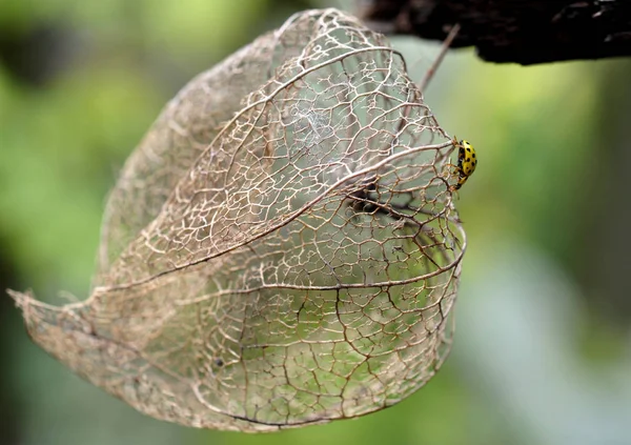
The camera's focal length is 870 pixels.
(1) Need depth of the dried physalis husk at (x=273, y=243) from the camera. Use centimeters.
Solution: Somewhere near 8.2 centimeters.
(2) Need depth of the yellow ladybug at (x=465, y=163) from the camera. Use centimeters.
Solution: Somewhere near 7.6 centimeters.
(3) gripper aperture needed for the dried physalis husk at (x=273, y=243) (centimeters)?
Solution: roughly 4.0 centimeters
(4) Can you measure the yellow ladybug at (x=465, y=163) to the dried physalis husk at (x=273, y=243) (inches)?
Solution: Just about 0.8 inches.
